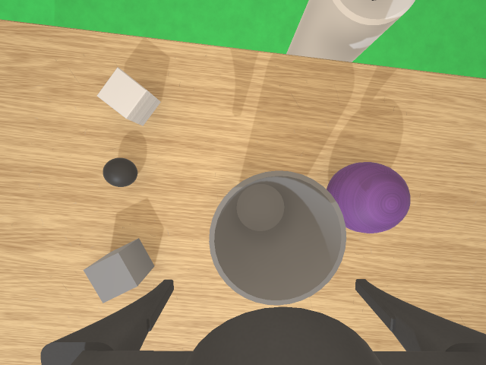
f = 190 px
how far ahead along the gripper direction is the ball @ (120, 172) Roughly 2.5 in
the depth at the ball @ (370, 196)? Roughly 5.6 in
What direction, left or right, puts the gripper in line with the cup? Right
